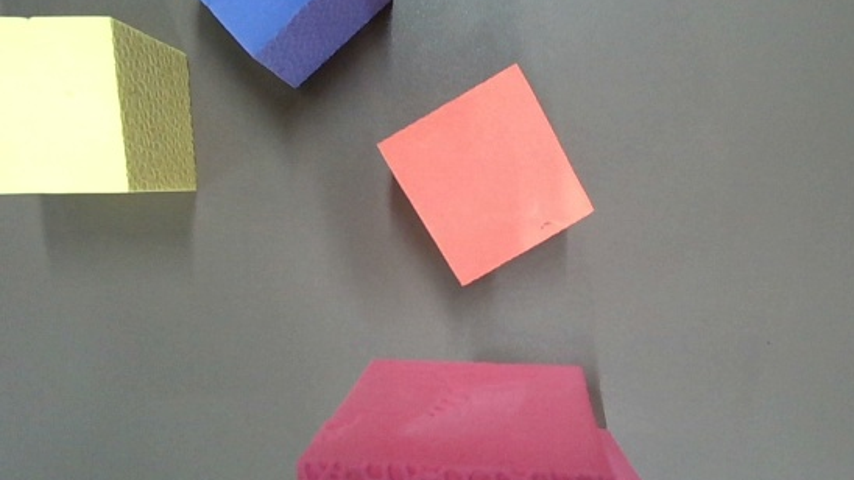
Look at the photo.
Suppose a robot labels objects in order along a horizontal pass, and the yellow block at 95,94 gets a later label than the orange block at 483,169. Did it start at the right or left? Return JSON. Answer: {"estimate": "right"}
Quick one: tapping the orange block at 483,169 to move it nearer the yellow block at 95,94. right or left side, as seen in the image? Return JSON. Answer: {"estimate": "right"}
